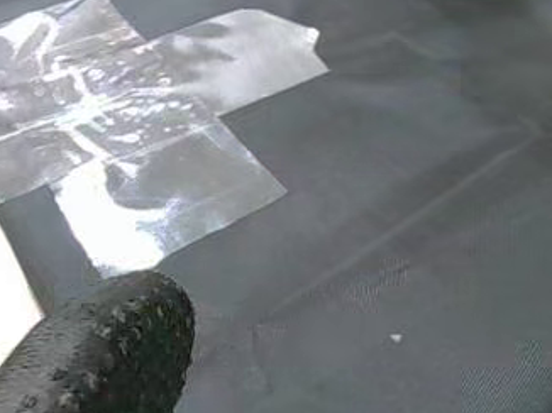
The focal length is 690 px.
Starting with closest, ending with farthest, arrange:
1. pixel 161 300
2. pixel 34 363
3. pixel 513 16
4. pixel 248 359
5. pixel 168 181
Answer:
pixel 34 363, pixel 161 300, pixel 248 359, pixel 168 181, pixel 513 16

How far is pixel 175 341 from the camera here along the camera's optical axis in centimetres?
9.9

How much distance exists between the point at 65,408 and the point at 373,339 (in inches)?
4.36

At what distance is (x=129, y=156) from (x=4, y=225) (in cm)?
4.3

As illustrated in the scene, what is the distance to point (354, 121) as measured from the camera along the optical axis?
0.762ft

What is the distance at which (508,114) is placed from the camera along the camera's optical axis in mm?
227

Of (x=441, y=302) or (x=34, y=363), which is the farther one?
(x=441, y=302)

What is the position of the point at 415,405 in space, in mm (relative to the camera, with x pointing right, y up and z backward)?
(32, -45, -153)

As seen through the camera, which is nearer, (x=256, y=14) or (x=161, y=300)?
(x=161, y=300)

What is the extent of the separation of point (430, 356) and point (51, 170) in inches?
5.36

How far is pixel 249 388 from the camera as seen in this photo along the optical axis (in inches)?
6.39

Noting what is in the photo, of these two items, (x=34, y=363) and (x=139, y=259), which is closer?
(x=34, y=363)

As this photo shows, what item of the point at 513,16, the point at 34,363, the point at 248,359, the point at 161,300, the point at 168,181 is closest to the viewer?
the point at 34,363

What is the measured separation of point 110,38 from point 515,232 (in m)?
0.183

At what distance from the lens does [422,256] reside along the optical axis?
0.185 metres

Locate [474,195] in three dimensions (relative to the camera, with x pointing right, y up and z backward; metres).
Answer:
(0.059, 0.003, -0.200)

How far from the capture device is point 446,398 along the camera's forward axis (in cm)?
15.4

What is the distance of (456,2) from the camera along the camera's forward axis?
0.923 feet

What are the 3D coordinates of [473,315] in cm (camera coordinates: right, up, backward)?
(5.0, -2.7, -16.9)

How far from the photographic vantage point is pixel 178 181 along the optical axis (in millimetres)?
220

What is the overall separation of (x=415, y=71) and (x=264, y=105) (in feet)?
0.185

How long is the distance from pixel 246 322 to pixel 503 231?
0.076 metres

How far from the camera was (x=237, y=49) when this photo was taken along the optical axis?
273 mm
